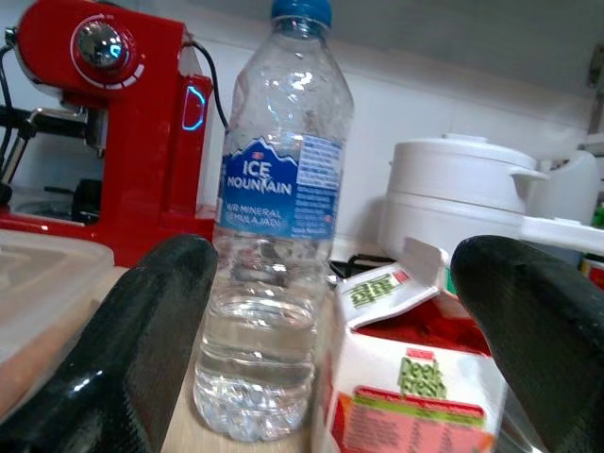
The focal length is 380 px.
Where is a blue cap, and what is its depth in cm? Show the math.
Pixel: (315, 13)
Endpoints: (272, 13), (331, 13)
Span in pixels = 331 - 272 = 59 px
True span ≈ 2.9 cm
Depth = focal length × true span / span in pixels = 380 × 2.9 / 59 = 18.7 cm
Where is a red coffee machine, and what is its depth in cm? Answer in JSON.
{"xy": [118, 63], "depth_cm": 39.8}
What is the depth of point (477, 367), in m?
0.148
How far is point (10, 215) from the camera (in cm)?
42.1
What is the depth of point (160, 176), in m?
0.425
